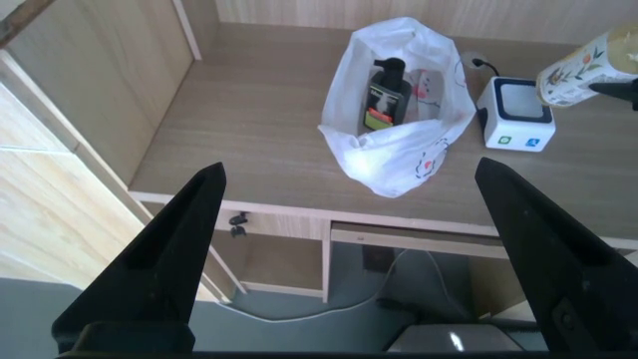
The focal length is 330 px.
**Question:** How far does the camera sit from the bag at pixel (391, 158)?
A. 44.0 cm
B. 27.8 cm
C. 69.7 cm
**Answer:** A

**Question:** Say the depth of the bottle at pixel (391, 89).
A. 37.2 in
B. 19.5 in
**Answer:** B

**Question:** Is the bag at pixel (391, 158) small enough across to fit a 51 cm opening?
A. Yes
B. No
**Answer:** A

